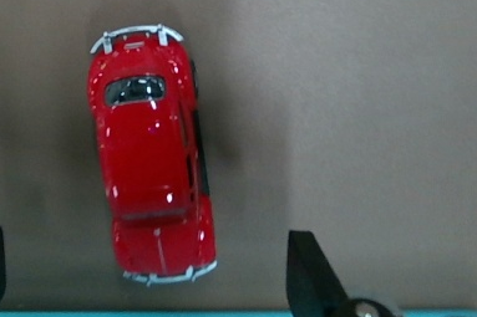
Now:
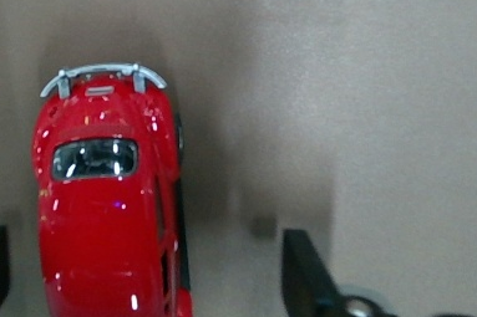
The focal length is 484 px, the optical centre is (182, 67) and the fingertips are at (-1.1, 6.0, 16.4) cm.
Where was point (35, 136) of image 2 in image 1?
[88, 82]
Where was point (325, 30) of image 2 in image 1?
out of view
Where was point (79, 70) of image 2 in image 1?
[117, 31]
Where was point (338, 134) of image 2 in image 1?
[311, 72]
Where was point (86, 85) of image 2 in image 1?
[124, 42]
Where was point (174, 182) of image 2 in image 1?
[193, 110]
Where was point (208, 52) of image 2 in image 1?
[213, 14]
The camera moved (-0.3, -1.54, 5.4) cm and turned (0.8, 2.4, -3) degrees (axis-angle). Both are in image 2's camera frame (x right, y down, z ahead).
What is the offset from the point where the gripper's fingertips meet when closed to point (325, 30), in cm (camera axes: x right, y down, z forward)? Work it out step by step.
In image 1: out of view, so can't triangulate
Depth by eye ≈ 16.1 cm
Right of the camera = (x - centre x) · depth / focal length = (325 - 182) · 16.1 / 484 = 4.8 cm
Down from the camera = (y - centre y) · depth / focal length = (30 - 67) · 16.1 / 484 = -1.2 cm
Offset = (right, down, depth) - fingertips = (4.8, -1.2, 16.1) - (-1.1, 6.0, 16.4) = (5.9, -7.2, -0.3) cm
If I closed now, would that point be between the fingertips? no
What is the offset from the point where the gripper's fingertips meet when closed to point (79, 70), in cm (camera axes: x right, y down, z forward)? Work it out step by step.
In image 1: (117, 31)
Lens distortion: small
Corrected for the turn = (117, 31) rotated by (-0.8, -2.4, 3) degrees = (98, 34)
Disparity in y = 34 - 70 = -36 px
Pixels from centre = 34 - 67 = -33 px
Depth = (focal length · move down - pixels from centre · move ahead) / disparity = (484 · (-1.54) - (-33) · 5.4) / (-36) = (-745.36 - (-178.2)) / (-36) = -567.16 / (-36) = 15.8 cm
Right of the camera = (x - centre x) · depth / focal length = (79 - 182) · 15.8 / 484 = -3.4 cm
Down from the camera = (y - centre y) · depth / focal length = (70 - 67) · 15.8 / 484 = 0.1 cm
Offset = (right, down, depth) - fingertips = (-3.4, 0.1, 15.8) - (-1.1, 6.0, 16.4) = (-2.3, -5.9, -0.6) cm
If I closed now, would that point be between the fingertips? no
